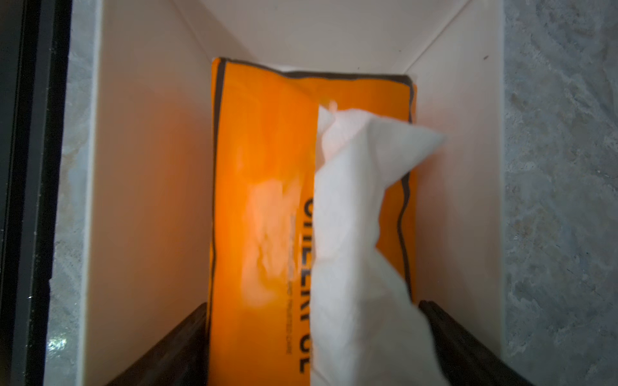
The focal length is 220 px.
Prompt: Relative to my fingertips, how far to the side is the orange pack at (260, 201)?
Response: Left 1.9 cm

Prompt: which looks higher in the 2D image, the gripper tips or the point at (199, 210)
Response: The point at (199, 210)

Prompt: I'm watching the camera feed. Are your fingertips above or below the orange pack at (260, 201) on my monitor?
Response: Below

